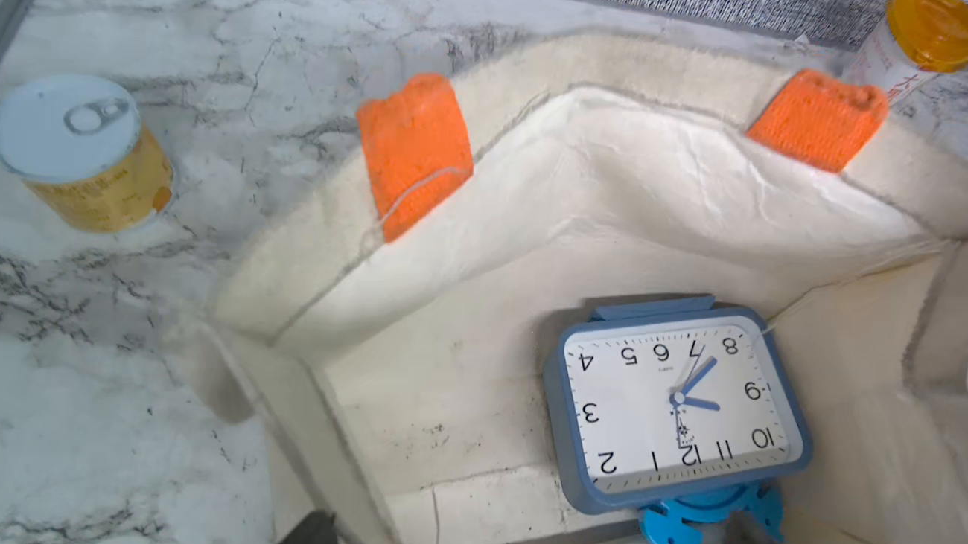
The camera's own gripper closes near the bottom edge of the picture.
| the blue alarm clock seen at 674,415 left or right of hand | right |
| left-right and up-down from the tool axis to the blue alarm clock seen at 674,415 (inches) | 3.5 right; 4.8 down |
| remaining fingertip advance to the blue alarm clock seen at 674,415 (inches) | 6.2 |
